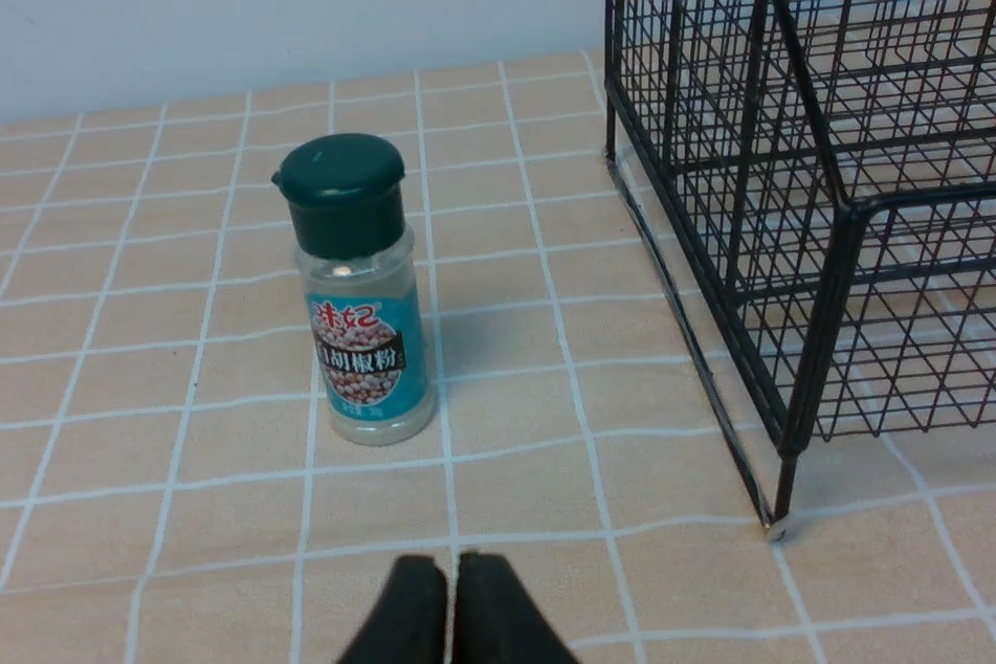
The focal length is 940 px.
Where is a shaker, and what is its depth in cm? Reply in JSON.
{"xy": [361, 292], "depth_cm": 28.4}
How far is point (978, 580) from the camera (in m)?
0.267
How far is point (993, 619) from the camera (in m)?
0.258
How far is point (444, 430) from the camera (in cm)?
33.2
